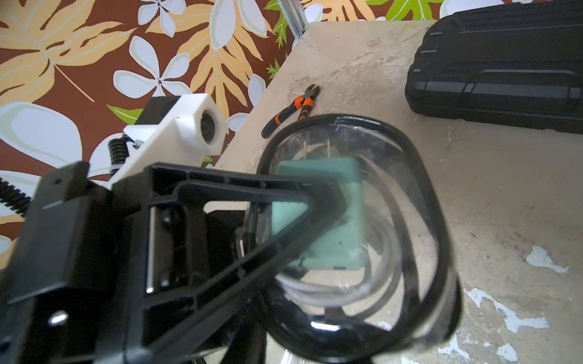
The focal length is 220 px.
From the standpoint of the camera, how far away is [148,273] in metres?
0.07

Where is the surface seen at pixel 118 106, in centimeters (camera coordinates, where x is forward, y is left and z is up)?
(42.3, 32.8, 13.3)

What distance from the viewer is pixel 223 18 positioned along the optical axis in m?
0.50

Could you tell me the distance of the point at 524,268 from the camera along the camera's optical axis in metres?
0.24

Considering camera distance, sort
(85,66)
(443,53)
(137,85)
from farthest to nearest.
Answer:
1. (137,85)
2. (85,66)
3. (443,53)

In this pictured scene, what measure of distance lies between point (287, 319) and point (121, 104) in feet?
1.66

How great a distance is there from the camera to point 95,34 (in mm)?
368

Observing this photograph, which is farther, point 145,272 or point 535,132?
point 535,132

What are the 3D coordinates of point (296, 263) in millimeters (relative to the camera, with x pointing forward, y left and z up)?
(89, -2, -31)

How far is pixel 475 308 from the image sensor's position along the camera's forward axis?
243 mm

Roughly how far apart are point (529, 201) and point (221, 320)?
1.157 feet

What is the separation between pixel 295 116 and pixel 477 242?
368 millimetres

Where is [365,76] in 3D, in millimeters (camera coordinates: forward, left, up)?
(443, -148, 196)

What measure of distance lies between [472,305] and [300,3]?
692 millimetres

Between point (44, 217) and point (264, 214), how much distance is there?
7.1 centimetres

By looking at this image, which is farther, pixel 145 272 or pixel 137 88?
pixel 137 88

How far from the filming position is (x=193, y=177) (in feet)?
0.31

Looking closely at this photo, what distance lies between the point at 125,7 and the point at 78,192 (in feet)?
1.54

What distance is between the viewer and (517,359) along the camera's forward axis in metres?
0.22

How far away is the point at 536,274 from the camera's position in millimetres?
231

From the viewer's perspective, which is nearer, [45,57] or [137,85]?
[45,57]

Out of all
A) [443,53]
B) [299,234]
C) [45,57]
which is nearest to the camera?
[299,234]

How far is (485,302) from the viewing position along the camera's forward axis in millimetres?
241
